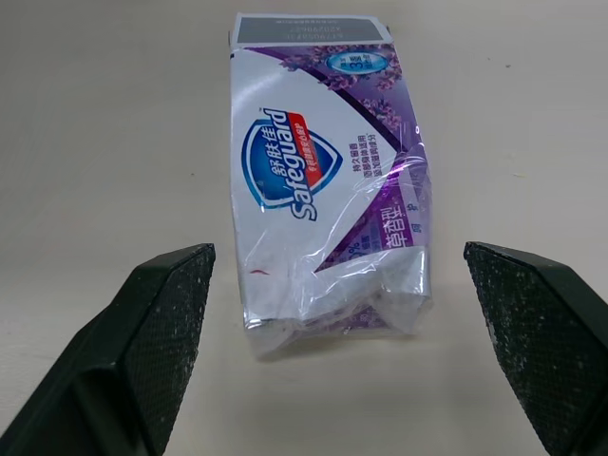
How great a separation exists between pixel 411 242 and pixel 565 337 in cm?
4.7

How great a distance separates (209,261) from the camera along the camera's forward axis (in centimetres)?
9.8

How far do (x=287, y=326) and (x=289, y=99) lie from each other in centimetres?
7.5

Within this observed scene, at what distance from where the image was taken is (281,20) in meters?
0.153

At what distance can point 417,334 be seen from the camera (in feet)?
0.397

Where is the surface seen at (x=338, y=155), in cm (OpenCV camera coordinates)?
(1.0, -2.3, 11.6)

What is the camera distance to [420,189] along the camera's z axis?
11.3 cm

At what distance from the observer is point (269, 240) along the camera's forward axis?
0.104m

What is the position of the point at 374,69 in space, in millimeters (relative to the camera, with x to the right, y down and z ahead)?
(25, -58, 135)

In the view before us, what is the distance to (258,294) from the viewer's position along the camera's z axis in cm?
9.8

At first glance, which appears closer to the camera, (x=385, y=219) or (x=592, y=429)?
(x=592, y=429)

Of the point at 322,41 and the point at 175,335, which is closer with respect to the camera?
the point at 175,335

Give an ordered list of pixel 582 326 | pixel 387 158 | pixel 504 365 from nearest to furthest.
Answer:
1. pixel 582 326
2. pixel 504 365
3. pixel 387 158

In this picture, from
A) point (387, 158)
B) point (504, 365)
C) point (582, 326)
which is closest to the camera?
point (582, 326)

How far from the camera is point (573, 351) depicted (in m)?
0.063

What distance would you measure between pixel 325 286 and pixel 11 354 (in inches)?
4.03

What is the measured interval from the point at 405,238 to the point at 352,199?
0.062 feet

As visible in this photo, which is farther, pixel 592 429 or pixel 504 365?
pixel 504 365

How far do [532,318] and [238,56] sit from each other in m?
0.122

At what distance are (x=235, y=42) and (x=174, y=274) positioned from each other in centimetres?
10.3

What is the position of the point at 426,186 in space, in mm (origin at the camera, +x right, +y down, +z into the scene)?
(37, -13, 115)

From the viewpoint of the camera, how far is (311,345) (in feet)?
0.389

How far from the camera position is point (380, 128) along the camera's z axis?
4.77 inches
